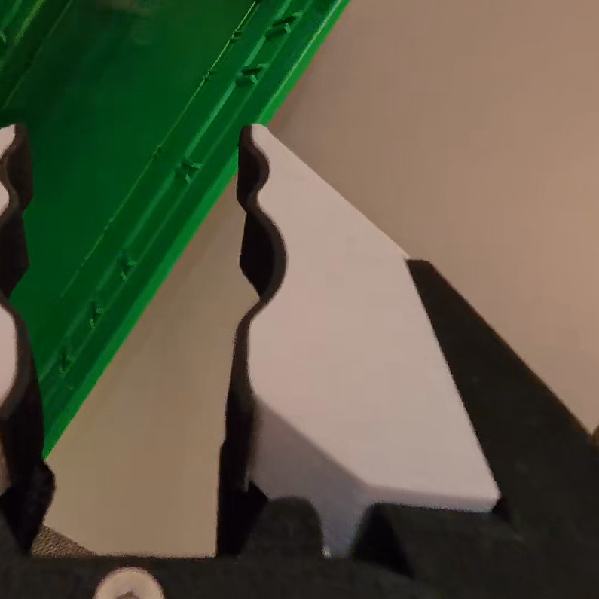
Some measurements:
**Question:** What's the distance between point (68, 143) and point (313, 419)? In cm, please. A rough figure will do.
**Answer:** about 25 cm

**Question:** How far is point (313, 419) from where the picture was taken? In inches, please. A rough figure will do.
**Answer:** about 3 in

